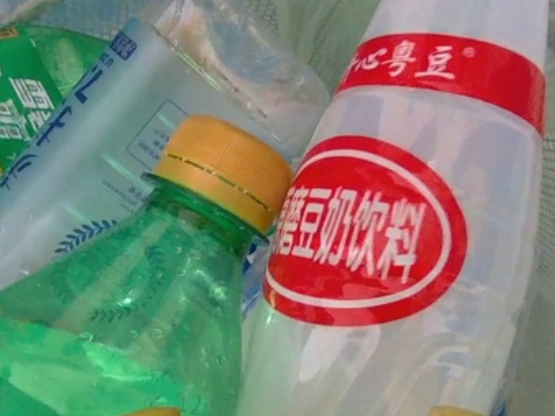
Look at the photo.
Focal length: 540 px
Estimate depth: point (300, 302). About 10.1 centimeters from the camera.
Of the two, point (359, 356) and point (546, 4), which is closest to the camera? Point (359, 356) is the nearer one.
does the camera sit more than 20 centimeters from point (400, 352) no
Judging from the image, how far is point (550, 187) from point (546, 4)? 4.9 centimeters
